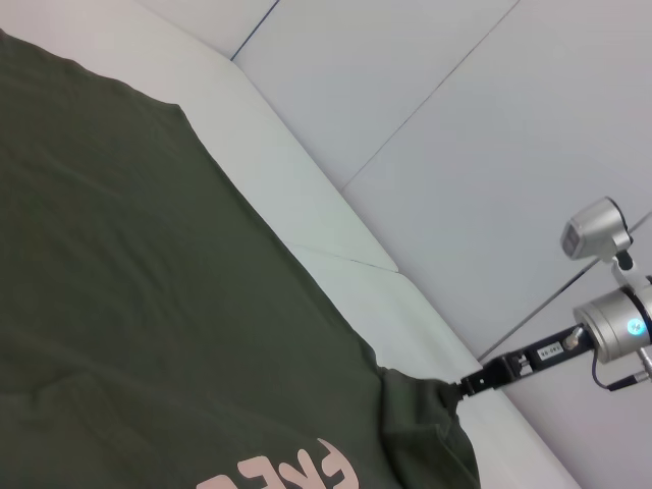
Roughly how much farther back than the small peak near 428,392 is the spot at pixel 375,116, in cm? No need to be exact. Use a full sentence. From the viewpoint, the spot at pixel 375,116 is farther than the small peak near 428,392 by approximately 55 cm.
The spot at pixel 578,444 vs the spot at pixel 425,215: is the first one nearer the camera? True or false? true
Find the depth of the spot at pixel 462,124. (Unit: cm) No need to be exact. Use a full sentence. The spot at pixel 462,124 is at a depth of 105 cm.
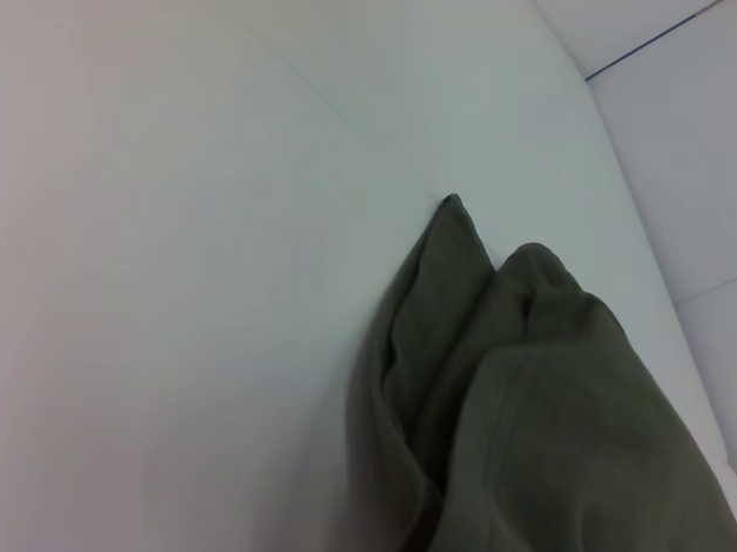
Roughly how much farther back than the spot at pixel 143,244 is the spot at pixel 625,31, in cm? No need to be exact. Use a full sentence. From the viewpoint, the spot at pixel 625,31 is farther than the spot at pixel 143,244 by approximately 84 cm.
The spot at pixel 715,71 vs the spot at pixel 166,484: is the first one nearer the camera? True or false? false
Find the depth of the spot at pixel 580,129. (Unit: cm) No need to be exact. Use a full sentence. The spot at pixel 580,129 is at a depth of 86 cm.
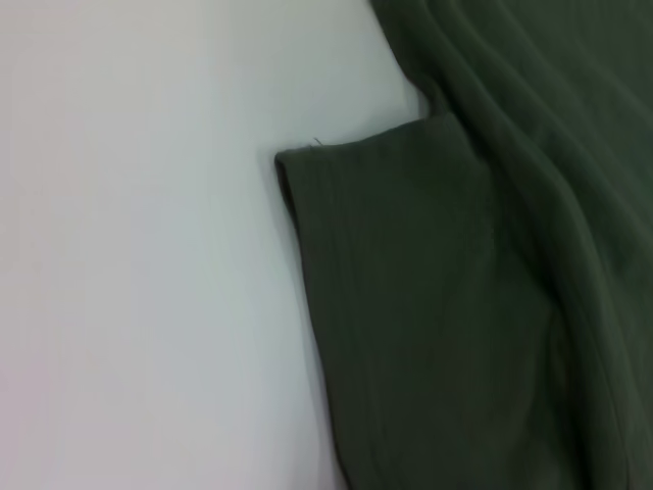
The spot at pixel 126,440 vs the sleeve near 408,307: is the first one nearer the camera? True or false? true
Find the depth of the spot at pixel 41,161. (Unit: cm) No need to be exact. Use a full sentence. The spot at pixel 41,161 is at a depth of 18 cm.
